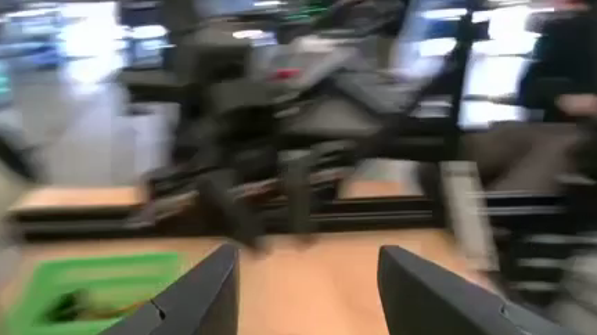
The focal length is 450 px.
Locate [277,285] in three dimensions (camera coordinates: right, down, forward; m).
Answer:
(-0.026, 0.142, 0.532)

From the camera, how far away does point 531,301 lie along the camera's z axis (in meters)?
0.73

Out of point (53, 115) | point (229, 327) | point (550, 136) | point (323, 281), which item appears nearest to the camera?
point (229, 327)

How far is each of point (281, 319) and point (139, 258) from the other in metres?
0.17

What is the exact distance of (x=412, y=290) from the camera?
8.8cm

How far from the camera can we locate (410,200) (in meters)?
0.71

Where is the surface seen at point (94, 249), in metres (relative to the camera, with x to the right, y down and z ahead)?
(-0.276, 0.112, 0.586)

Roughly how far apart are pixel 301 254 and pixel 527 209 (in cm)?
36.2

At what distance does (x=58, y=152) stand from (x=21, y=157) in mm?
3006

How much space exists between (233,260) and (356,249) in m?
0.54

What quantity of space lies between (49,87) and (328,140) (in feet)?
15.00

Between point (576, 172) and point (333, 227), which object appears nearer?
point (333, 227)

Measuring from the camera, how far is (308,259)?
58.7 cm

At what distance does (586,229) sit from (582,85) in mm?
224

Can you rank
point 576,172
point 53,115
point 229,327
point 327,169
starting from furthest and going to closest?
point 53,115, point 576,172, point 327,169, point 229,327

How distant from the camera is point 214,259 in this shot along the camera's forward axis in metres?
0.10

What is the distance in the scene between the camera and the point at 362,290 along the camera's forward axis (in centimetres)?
53.1

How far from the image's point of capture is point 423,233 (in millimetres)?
660

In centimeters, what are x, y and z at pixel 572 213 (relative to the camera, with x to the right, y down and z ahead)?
(41.2, 7.1, 69.7)

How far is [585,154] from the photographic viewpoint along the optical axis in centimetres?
69.8

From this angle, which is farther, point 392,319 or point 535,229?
point 535,229

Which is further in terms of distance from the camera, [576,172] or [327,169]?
[576,172]

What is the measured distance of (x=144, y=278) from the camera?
1.596ft
